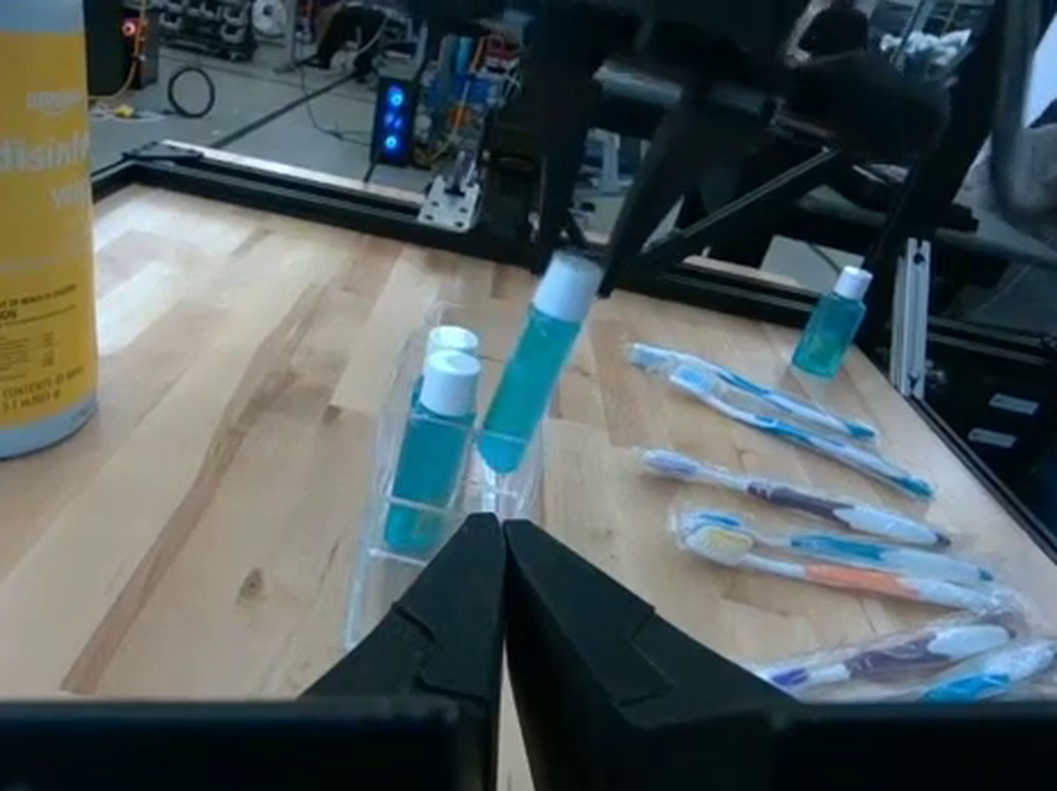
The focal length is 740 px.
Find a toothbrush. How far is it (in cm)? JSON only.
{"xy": [843, 513], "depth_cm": 44.5}
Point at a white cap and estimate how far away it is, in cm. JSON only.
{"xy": [573, 275], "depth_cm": 28.1}
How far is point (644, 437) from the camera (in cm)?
49.1
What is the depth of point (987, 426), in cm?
76.7
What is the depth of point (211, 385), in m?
0.445
